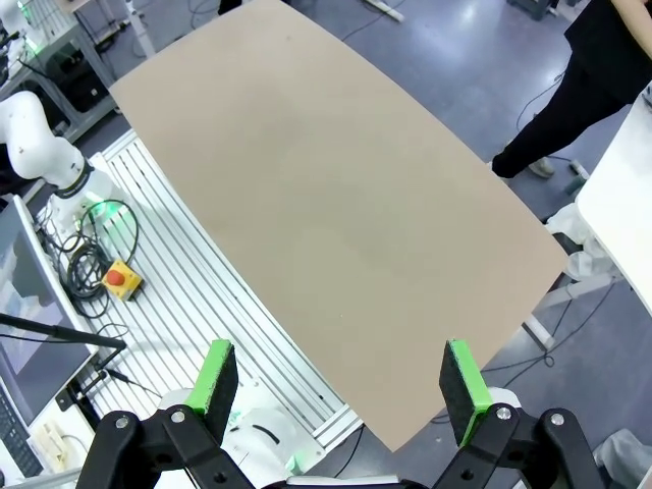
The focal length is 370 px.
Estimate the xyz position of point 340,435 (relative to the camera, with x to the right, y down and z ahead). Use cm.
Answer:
(2.8, 41.5, 76.9)

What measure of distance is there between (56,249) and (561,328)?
2112mm

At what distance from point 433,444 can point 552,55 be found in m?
2.753

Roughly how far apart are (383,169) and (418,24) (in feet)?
6.576

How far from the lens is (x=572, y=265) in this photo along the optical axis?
1.252 m

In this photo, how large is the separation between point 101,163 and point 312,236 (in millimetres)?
724

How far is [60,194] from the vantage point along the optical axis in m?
0.782

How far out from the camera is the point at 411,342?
69.8 cm

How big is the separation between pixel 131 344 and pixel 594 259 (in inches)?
63.11

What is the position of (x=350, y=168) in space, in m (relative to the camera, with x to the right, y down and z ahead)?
(0.050, -0.185, 0.805)

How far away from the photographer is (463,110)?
1941mm

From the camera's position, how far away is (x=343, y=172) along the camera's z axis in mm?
802

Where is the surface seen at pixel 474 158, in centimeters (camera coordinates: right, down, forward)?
(35.1, -22.6, 82.5)

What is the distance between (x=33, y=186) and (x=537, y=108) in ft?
10.716

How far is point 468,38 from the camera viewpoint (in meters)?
2.149

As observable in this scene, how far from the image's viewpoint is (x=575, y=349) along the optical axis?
1535 millimetres

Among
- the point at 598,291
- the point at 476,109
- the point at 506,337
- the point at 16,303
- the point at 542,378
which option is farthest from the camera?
the point at 476,109

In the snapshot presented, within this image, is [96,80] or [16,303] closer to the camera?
[16,303]

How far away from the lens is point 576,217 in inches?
49.58

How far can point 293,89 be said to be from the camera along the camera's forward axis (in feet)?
2.857

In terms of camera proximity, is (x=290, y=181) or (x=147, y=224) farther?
(x=147, y=224)

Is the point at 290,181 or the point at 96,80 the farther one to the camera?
the point at 96,80

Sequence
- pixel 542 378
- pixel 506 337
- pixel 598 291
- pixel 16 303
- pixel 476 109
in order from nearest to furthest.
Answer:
pixel 506 337 < pixel 16 303 < pixel 542 378 < pixel 598 291 < pixel 476 109
